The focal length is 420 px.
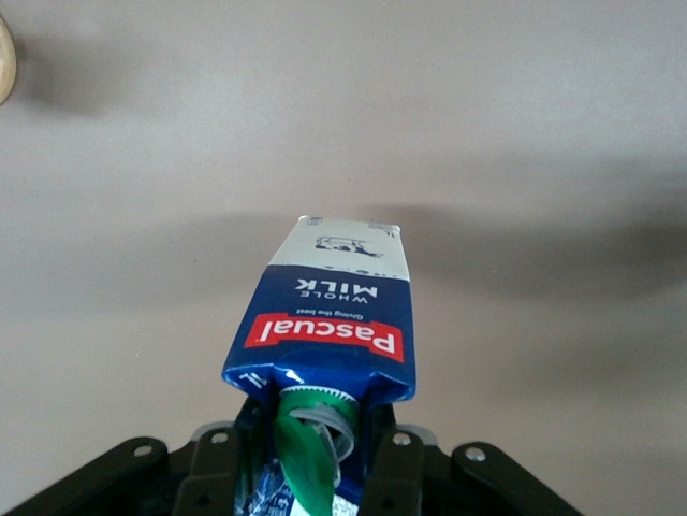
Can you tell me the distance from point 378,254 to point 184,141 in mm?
345

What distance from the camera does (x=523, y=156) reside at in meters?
0.45

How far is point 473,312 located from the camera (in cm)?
50.6

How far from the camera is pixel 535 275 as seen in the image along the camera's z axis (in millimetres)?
490

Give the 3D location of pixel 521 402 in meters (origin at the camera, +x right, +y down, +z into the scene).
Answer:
(0.228, 0.183, 0.541)

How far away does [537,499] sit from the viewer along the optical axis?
0.09 meters

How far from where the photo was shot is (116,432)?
1.894ft

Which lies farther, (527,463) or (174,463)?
(527,463)

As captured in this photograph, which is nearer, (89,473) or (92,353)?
(89,473)

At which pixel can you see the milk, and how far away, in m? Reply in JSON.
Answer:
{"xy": [332, 323], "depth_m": 0.152}

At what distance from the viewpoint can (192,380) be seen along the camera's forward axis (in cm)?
54.8

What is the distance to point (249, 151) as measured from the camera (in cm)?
46.0

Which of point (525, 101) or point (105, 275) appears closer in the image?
point (525, 101)

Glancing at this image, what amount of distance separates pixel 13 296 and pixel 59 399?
0.503ft

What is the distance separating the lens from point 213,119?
45.1cm

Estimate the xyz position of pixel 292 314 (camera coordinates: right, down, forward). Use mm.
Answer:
(-20, 19, 156)

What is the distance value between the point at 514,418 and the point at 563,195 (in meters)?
0.30

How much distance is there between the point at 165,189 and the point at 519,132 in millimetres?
398
